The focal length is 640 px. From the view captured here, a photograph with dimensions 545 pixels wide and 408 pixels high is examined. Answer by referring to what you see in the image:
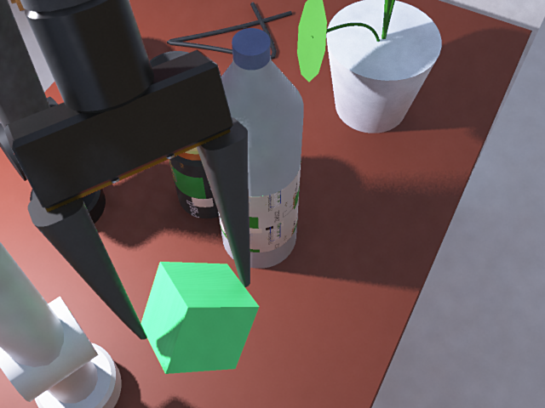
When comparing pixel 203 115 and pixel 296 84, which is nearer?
pixel 203 115

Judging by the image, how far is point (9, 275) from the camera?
0.42m

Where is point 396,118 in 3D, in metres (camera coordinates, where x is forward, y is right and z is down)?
(0.821, 0.159, -0.109)

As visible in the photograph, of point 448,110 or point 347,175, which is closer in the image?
point 347,175

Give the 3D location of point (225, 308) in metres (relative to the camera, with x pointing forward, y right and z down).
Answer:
(0.424, -0.031, 0.069)

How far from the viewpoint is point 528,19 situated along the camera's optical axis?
1.04 metres

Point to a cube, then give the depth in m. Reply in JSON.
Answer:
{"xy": [197, 317], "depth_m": 0.416}

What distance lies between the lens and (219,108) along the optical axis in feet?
1.20

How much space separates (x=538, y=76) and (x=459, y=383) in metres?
0.93

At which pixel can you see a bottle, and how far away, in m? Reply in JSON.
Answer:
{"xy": [267, 145], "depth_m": 0.543}

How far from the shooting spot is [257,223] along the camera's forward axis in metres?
0.65

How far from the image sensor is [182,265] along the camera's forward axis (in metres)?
0.46

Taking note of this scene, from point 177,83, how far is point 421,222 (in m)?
0.49

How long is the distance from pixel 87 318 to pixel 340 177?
1.132 ft

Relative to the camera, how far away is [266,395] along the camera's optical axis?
2.176ft

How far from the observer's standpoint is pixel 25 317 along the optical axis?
0.46 metres

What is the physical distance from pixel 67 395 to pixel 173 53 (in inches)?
19.30

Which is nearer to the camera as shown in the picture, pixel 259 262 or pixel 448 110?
pixel 259 262

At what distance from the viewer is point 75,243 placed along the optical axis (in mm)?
364
